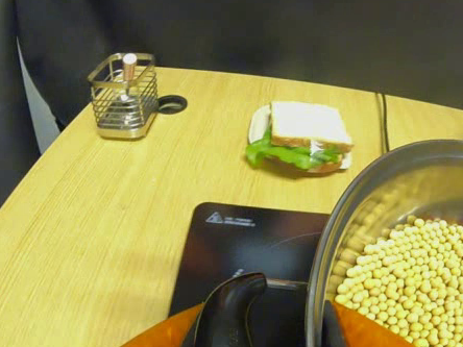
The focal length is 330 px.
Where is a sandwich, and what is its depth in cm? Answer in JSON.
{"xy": [297, 128], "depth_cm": 43.7}
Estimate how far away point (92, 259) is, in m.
0.297
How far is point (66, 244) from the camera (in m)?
0.304
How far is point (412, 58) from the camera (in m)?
0.617
